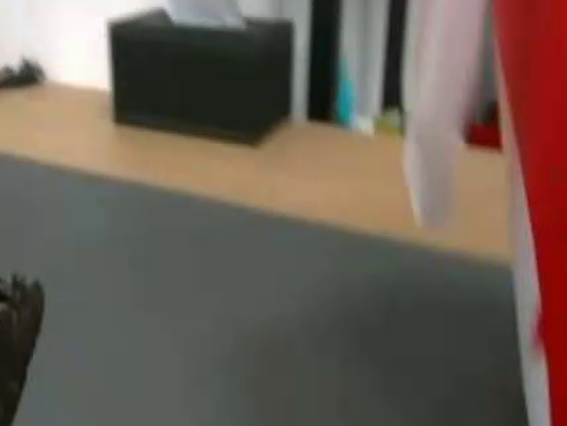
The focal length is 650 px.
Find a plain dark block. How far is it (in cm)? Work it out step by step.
Pixel: (208, 82)
Edges: (113, 70), (290, 83)
Span in the image = sqrt((290 - 113)**2 + (83 - 70)**2) = 177 px
True span ~ 22.0 cm
Depth = focal length * true span / span in the image = 650 * 22.0 / 177 = 80.8 cm
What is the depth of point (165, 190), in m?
0.66
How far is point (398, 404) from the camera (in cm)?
41.6
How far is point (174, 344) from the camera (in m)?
0.46
